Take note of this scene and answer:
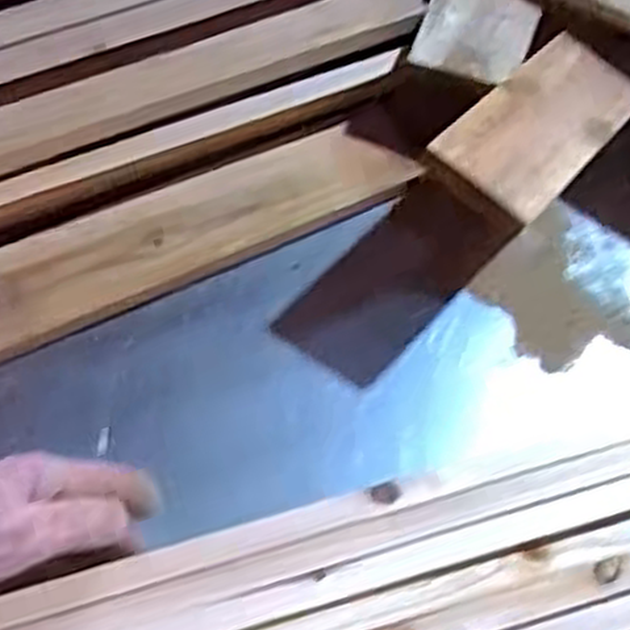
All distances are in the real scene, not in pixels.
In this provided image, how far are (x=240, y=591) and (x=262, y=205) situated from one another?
304mm

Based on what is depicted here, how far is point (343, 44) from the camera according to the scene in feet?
2.32

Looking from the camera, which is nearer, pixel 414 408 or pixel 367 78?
pixel 414 408

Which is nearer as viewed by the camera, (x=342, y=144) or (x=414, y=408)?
(x=414, y=408)

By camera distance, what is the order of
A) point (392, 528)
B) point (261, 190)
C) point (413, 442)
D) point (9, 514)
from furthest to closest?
point (261, 190) → point (413, 442) → point (392, 528) → point (9, 514)

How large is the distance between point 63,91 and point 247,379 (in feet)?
0.77

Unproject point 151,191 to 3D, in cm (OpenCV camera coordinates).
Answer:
(-12.0, -9.1, 69.2)

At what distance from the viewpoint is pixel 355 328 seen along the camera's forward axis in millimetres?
683

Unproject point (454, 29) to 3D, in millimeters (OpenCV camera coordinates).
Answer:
(101, -208, 710)

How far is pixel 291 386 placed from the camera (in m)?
0.66

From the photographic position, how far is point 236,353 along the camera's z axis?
2.180 feet

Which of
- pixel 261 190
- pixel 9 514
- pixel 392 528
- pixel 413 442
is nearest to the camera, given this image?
pixel 9 514

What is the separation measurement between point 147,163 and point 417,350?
23.5 cm

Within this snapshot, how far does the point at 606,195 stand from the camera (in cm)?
74.3

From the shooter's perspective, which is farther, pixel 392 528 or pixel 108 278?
pixel 108 278

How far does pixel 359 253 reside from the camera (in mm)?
710

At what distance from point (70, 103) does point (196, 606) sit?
1.156 ft

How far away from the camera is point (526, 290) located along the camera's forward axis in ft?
2.32

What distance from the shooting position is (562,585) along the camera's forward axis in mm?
523

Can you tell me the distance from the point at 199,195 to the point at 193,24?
0.12 meters

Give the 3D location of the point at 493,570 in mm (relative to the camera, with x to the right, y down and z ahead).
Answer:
(99, 142, 524)

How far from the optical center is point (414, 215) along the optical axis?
0.72 m

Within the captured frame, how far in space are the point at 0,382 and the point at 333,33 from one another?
0.35m
